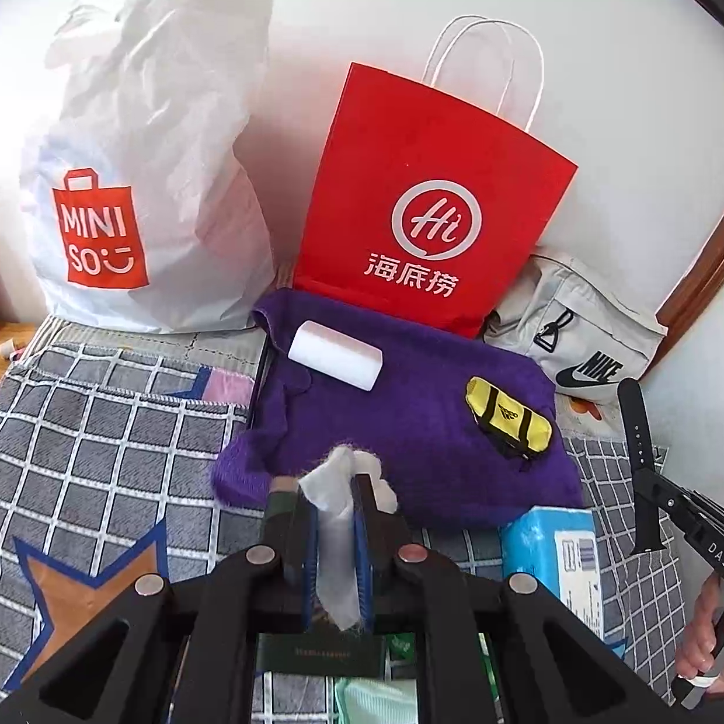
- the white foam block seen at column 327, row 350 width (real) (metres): 0.04
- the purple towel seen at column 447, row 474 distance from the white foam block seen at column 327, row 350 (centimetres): 16
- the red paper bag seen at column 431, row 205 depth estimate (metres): 0.28
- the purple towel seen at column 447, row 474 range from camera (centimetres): 32
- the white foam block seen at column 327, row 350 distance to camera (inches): 12
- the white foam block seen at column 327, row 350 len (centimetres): 8
